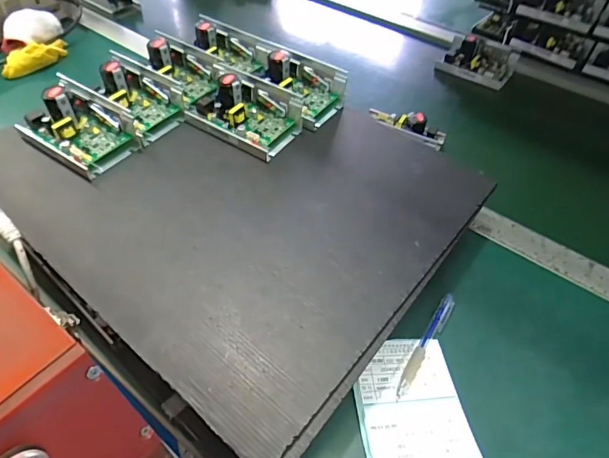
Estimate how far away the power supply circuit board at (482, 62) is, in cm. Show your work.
Opposite edges: (447, 51), (513, 74)
True span ≈ 13.1 cm
Span in pixels = √((513 − 447)² + (74 − 51)²) = 70 px
Focal length ≈ 420 px
Distance from the camera = focal length × true span / span in pixels = 420 × 13.1 / 70 = 78.6 cm
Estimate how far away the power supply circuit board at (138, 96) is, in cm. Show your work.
Opposite edges: (109, 51), (177, 126)
True span ≈ 12.7 cm
Span in pixels = √((177 − 109)² + (126 − 51)²) = 101 px
Distance from the camera = focal length × true span / span in pixels = 420 × 12.7 / 101 = 52.8 cm
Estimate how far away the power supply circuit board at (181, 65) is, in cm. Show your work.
Opposite edges: (157, 34), (210, 94)
True span ≈ 10.5 cm
Span in pixels = √((210 − 157)² + (94 − 34)²) = 80 px
Distance from the camera = focal length × true span / span in pixels = 420 × 10.5 / 80 = 55.1 cm
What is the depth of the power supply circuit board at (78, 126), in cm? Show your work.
Opposite edges: (44, 89), (139, 149)
True span ≈ 13.0 cm
Span in pixels = √((139 − 44)² + (149 − 89)²) = 112 px
Distance from the camera = focal length × true span / span in pixels = 420 × 13.0 / 112 = 48.8 cm
